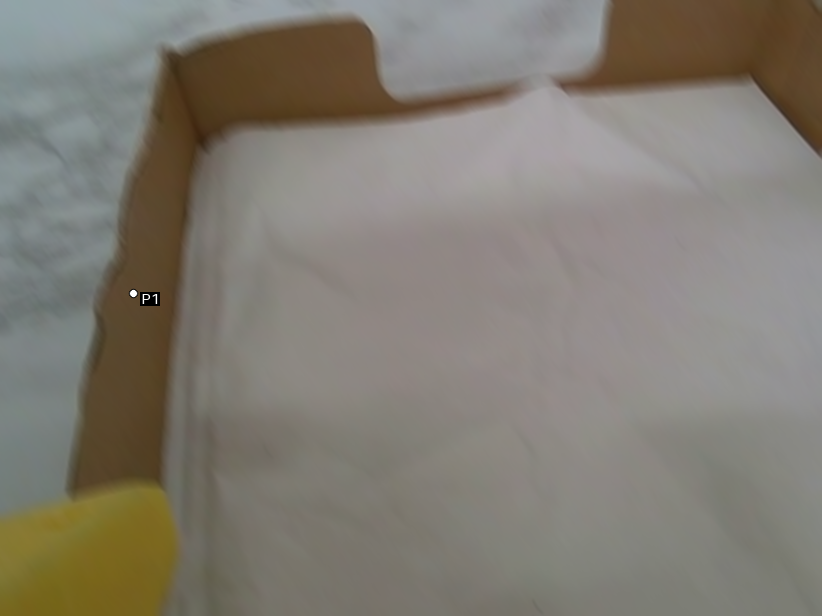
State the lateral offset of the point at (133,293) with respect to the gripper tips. Left by 80 millimeters
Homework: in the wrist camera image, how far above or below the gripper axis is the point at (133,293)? Up by 6 millimeters
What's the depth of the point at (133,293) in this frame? 145 millimeters
